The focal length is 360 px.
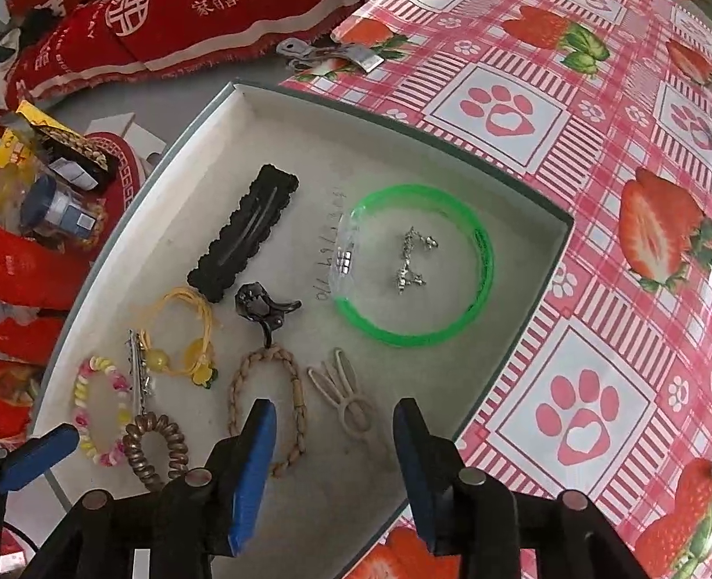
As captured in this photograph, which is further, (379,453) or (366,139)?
(366,139)

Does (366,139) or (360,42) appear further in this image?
(360,42)

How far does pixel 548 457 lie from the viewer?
13.7 centimetres

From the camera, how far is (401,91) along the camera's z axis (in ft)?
0.674

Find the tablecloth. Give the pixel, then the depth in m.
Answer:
(603, 115), 0.173 m

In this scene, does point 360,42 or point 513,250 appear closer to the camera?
point 513,250

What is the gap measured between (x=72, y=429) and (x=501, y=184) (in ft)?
0.828

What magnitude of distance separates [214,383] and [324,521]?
0.294 ft

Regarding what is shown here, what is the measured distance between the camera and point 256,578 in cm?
14.0

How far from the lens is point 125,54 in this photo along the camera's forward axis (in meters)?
0.887

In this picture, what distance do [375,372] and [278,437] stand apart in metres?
0.056

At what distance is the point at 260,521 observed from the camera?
0.487 ft

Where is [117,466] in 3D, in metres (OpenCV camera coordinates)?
(-0.152, 0.110, 0.170)

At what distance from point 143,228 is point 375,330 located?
157 mm

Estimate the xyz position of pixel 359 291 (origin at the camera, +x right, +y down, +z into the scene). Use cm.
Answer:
(0.2, 0.1, 16.8)

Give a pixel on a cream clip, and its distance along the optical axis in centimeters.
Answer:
(348,405), 15.6 centimeters

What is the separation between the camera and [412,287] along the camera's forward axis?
16.4cm

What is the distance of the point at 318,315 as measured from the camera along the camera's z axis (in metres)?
0.170

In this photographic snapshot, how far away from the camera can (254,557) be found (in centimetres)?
14.3
